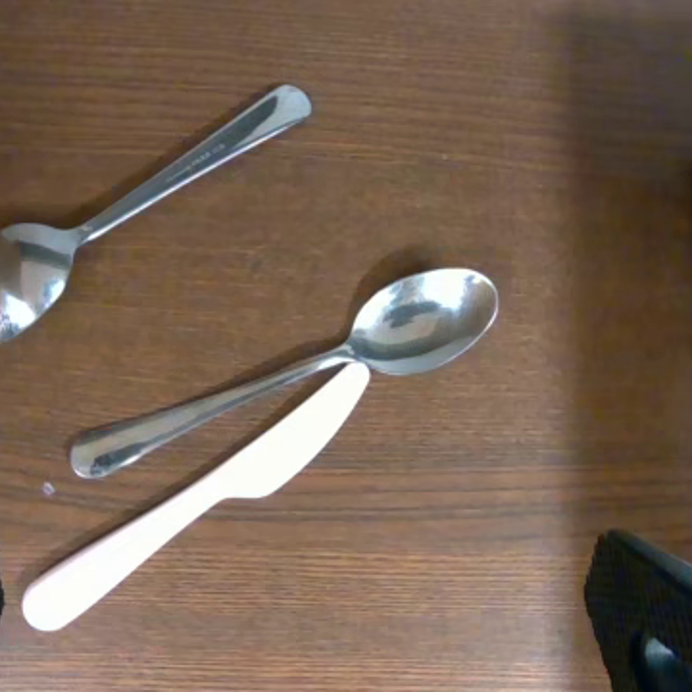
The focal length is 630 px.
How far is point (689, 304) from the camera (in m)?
0.288
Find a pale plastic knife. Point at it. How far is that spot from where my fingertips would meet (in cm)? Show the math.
Where the fingertips would meet: at (292, 568), depth: about 9.5 cm
Pale plastic knife: at (72, 587), depth: about 26.3 cm
Forward = object depth - fingertip depth = 26.3 - 9.5 = 16.8 cm
Right of the fingertips: about -9.5 cm
Down from the fingertips: about 6.8 cm
Total distance = sqrt(forward^2 + right^2 + down^2) = sqrt(16.8^2 + (-9.5)^2 + 6.8^2) = 20.5 cm
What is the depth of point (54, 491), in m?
0.269
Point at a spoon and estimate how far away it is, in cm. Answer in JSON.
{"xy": [421, 320], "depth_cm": 27.8}
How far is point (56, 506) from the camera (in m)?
0.268
